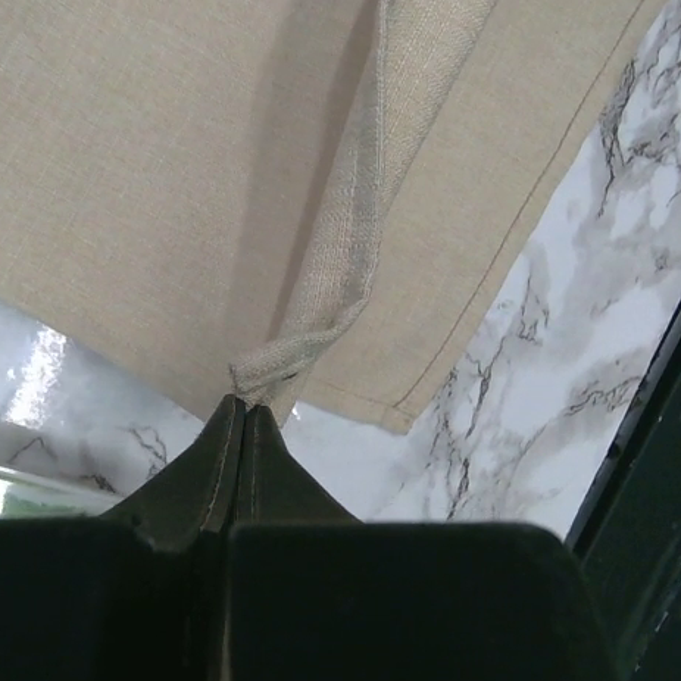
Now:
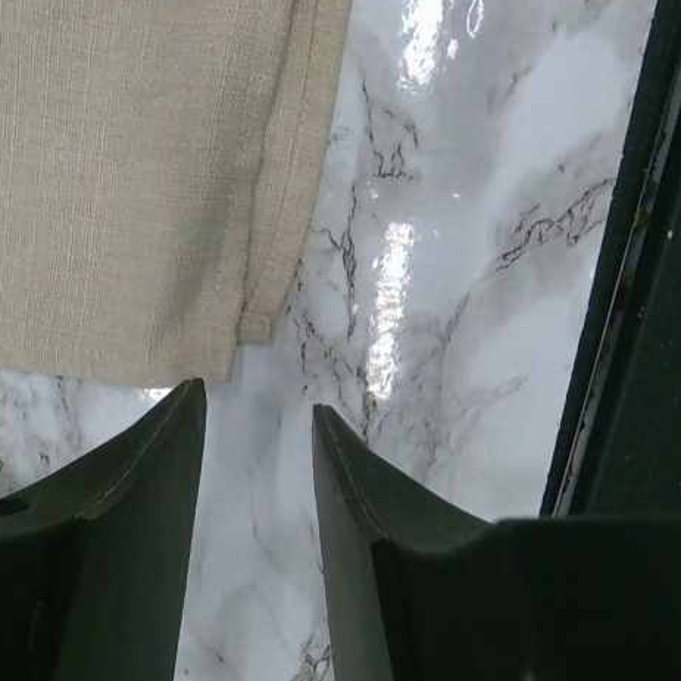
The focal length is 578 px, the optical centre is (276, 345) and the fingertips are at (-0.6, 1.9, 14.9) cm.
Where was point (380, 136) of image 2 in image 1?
[528, 312]
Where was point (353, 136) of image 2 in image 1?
[514, 307]
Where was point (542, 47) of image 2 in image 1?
[626, 289]
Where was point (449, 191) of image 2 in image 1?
[554, 358]
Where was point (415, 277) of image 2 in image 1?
[518, 406]
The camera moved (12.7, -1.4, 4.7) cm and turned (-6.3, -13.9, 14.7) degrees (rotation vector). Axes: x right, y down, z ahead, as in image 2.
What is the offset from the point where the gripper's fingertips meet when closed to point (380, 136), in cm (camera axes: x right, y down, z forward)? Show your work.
In image 1: (528, 312)
Lens distortion: small
With the camera's turn undone = (528, 312) rotated by (6.3, 13.9, -14.7) degrees = (695, 143)
Disparity in x = 695 - 380 = 315 px
Pixels from centre = 695 - 276 = 419 px
Depth = (focal length × move right - pixels from centre × move ahead) / disparity = (578 × 12.7 - 419 × 4.7) / 315 = (7340.6 - 1969.3) / 315 = 5371.3 / 315 = 17.1 cm
Right of the camera = (x - centre x) × depth / focal length = (380 - 276) × 17.1 / 578 = 3.1 cm
Down from the camera = (y - centre y) × depth / focal length = (136 - 345) × 17.1 / 578 = -6.2 cm
From the fingertips = (right, down, depth) - fingertips = (3.1, -6.2, 17.1) - (-0.6, 1.9, 14.9) = (3.7, -8.1, 2.2) cm
Between the fingers? no
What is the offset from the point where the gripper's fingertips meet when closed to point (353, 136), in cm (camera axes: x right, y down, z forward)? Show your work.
In image 1: (514, 307)
Lens distortion: small
With the camera's turn undone = (514, 307) rotated by (6.3, 13.9, -14.7) degrees = (676, 143)
Disparity in x = 676 - 353 = 323 px
Pixels from centre = 676 - 276 = 400 px
Depth = (focal length × move right - pixels from centre × move ahead) / disparity = (578 × 12.7 - 400 × 4.7) / 323 = (7340.6 - 1880) / 323 = 5460.6 / 323 = 16.9 cm
Right of the camera = (x - centre x) × depth / focal length = (353 - 276) × 16.9 / 578 = 2.3 cm
Down from the camera = (y - centre y) × depth / focal length = (136 - 345) × 16.9 / 578 = -6.1 cm
From the fingertips = (right, down, depth) - fingertips = (2.3, -6.1, 16.9) - (-0.6, 1.9, 14.9) = (2.9, -8.0, 2.0) cm
Between the fingers? no
